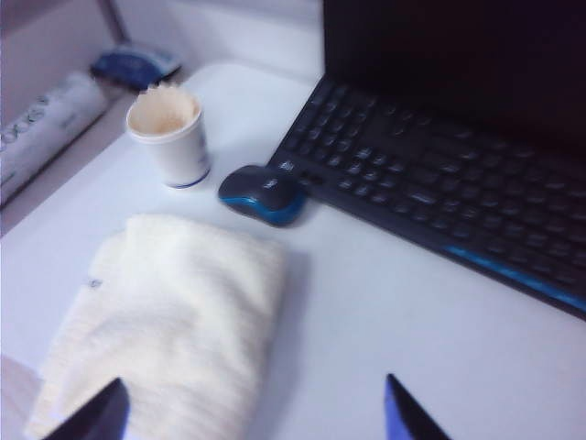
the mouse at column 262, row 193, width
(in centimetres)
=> ~5.5 cm
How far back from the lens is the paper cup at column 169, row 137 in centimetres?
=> ~39.3 cm
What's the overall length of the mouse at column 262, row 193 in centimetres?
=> ~8.6 cm
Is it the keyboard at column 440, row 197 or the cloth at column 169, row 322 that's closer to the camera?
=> the cloth
